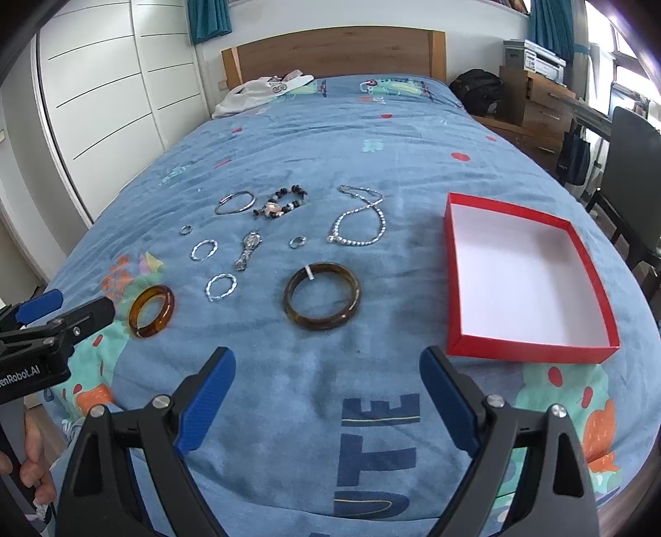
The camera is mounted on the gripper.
### quick q: the red box at [533, 351] farther from cam than point [324, 245]?
No.

### quick q: point [488, 276] farther from cam than point [430, 353]?
Yes.

### quick q: point [457, 108] farther from cam than point [124, 269]?
Yes.

### quick q: point [518, 164] farther from cam than point [241, 209]?
Yes.

### Point [324, 245] is how far from the red box at [533, 351]? Answer in centimetres. No need to be exact.
~24 cm.

### Give the 3D distance separating point [518, 164] and point [488, 276]. Answer in centimetres. No need to be exact.
~44 cm.

